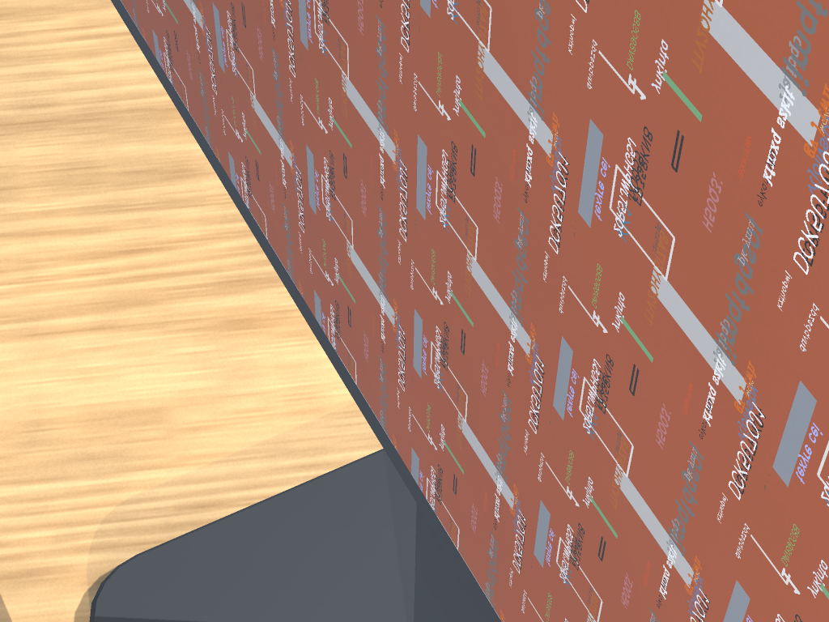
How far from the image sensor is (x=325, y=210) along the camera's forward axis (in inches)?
17.21

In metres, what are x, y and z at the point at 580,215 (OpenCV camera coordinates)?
(0.028, -0.016, 0.296)

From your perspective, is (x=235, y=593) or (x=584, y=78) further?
(x=235, y=593)

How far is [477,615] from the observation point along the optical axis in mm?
486

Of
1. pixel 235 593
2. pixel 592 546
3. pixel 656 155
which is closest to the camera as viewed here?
pixel 656 155

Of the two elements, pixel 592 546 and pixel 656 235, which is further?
pixel 592 546

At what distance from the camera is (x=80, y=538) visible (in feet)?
2.041

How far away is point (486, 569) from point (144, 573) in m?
0.211

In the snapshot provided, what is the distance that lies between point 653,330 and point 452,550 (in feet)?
0.571

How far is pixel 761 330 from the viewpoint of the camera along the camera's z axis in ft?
0.830

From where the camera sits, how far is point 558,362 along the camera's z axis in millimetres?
331

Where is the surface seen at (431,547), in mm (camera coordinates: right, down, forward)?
(5, 68, 504)

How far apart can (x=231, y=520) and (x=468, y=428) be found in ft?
0.776

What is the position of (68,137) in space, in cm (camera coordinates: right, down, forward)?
(-14.6, -7.3, 74.1)

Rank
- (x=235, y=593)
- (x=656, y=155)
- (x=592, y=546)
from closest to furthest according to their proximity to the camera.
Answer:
(x=656, y=155)
(x=592, y=546)
(x=235, y=593)

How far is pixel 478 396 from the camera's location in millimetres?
381

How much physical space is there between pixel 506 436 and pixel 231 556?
254 mm

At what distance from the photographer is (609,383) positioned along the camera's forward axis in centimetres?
31.2

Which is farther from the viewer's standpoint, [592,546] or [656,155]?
[592,546]

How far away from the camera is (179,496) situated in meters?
0.633

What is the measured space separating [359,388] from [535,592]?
9.6 cm

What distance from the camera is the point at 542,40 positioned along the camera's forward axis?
0.284 metres

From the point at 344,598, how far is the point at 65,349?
15.7 cm
